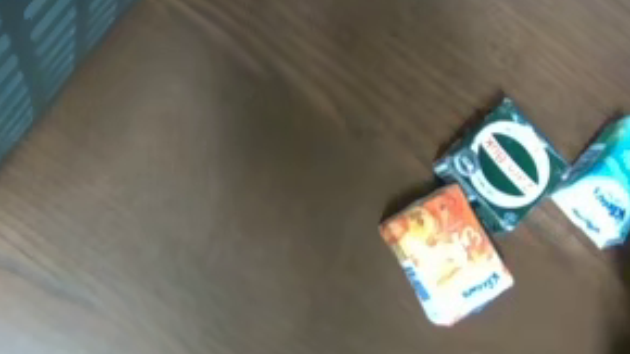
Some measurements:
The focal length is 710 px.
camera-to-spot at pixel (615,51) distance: 0.529 m
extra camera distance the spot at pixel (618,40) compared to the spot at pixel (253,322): 0.100 m
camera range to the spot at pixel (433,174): 0.478 m
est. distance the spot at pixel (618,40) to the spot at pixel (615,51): 0.009 m
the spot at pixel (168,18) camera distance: 0.452 m
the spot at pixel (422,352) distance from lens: 0.455 m
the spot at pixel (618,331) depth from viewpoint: 0.491 m
